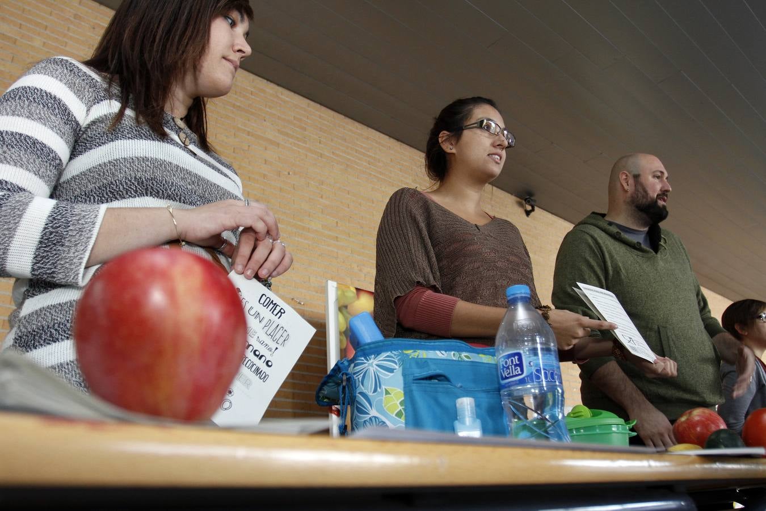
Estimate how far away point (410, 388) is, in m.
0.911
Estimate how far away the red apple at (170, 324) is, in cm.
40.5
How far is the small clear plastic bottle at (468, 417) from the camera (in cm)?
87.1
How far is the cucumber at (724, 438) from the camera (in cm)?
89.8
